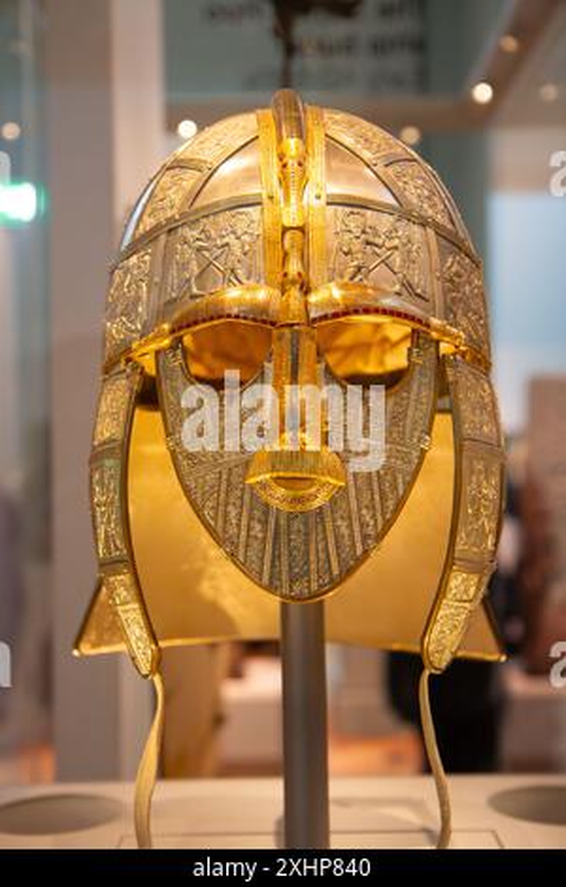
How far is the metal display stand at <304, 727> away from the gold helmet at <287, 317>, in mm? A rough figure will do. 244
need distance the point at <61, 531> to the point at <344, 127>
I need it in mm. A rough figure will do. 440
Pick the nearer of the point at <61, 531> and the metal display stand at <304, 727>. metal display stand at <304, 727>
